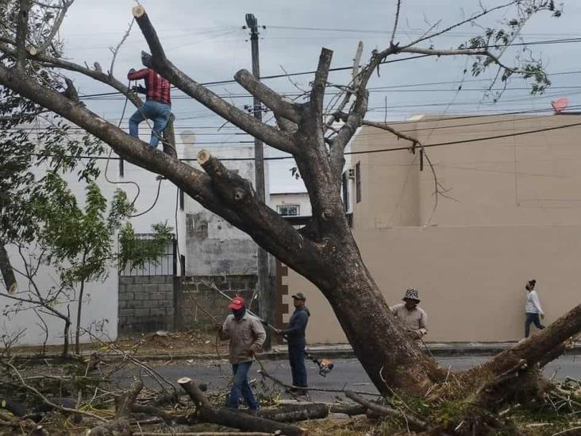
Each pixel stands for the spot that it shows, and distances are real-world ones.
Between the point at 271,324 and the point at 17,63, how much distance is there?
1205 cm

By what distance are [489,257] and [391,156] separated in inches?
203

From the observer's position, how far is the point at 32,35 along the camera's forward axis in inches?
393

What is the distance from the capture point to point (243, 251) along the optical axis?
32.9 m

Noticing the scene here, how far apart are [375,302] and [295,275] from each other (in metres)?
11.4

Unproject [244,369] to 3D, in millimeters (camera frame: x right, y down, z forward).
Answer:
(-533, 1741, 9297)

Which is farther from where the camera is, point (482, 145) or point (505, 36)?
point (482, 145)

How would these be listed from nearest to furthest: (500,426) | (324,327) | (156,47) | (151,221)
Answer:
(500,426)
(156,47)
(324,327)
(151,221)

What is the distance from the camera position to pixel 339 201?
8.49 metres

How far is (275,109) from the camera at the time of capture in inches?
351

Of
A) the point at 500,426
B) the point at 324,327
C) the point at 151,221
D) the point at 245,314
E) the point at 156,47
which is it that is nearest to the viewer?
the point at 500,426

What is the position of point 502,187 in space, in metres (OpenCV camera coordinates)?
(5.80, -0.84, 22.09)

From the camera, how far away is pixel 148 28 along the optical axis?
25.7 ft

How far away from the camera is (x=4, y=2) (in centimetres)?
1142

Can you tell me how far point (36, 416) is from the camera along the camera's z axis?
8.05 meters

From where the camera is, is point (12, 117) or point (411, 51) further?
point (12, 117)

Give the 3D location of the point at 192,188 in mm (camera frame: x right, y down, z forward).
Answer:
(-965, -289, 7969)

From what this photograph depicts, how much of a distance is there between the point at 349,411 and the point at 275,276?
459 inches

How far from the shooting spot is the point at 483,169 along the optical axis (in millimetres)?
22016

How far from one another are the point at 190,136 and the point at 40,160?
2031cm

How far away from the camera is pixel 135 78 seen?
9.35 metres

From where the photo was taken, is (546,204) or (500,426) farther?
(546,204)

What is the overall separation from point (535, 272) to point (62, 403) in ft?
44.5
